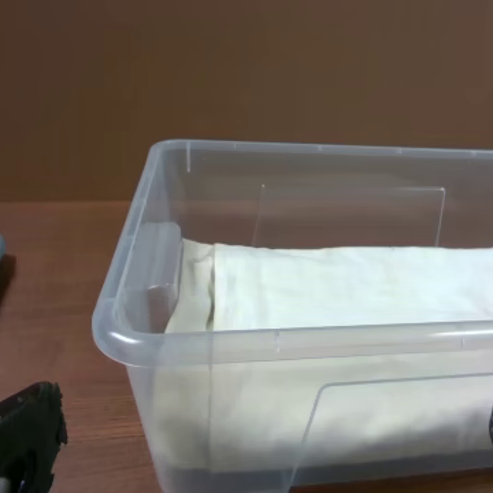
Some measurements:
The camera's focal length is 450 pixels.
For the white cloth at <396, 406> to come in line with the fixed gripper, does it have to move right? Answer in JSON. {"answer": false}
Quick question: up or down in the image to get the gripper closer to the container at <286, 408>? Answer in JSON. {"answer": "down"}
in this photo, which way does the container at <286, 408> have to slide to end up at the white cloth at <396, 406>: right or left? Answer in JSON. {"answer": "right"}
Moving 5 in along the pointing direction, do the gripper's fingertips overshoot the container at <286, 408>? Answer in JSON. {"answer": true}
